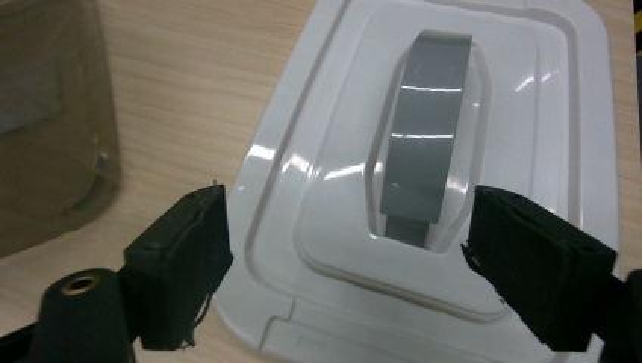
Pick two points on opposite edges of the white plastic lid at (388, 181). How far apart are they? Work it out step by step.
True span ~ 18.5 cm
Endpoints: (235, 181), (617, 181)
Apparent span = 617 - 235 = 382 px
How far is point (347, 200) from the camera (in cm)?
16.5
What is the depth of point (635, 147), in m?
0.167
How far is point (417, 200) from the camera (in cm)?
13.1
